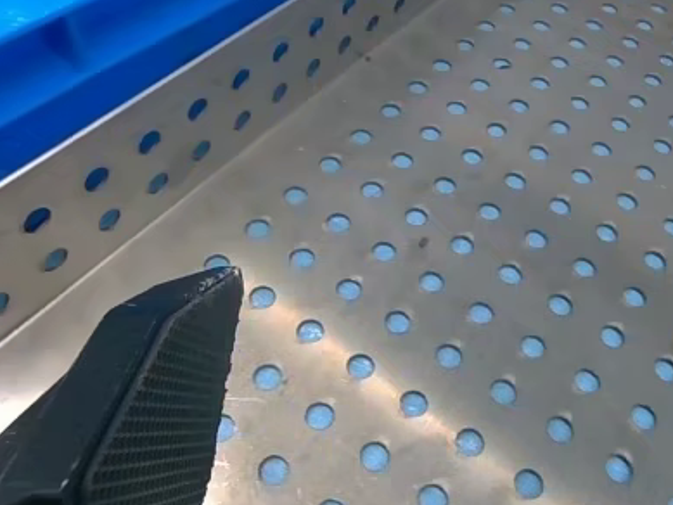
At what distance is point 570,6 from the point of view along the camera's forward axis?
265mm

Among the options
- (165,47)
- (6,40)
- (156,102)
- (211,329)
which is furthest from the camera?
(165,47)

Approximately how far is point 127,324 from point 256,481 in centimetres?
9.2

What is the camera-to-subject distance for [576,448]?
0.167 metres

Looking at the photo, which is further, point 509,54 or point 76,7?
point 509,54

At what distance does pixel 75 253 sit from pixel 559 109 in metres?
0.161

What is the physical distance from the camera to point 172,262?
19.3cm

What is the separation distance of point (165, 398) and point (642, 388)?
14.3cm

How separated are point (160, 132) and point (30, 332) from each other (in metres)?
0.060

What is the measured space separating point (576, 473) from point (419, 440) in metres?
0.039

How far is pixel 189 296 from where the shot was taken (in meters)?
0.087

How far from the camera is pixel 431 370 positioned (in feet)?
0.580

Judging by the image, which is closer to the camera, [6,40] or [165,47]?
[6,40]

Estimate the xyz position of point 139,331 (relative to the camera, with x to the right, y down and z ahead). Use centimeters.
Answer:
(-2.1, 0.9, 7.8)

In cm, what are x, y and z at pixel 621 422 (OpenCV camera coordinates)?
(7.3, 4.3, 17.1)

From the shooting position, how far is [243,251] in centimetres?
19.6

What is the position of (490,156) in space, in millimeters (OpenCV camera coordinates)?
(50, -31, 219)

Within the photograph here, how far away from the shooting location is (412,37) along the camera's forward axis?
24.9 centimetres

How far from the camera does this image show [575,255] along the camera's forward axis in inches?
7.85

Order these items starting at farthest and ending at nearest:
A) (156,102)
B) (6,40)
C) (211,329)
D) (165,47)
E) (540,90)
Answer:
(540,90) > (165,47) > (156,102) > (6,40) > (211,329)

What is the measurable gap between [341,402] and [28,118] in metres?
0.104

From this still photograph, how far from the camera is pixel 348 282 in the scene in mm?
191

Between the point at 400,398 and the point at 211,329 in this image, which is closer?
the point at 211,329
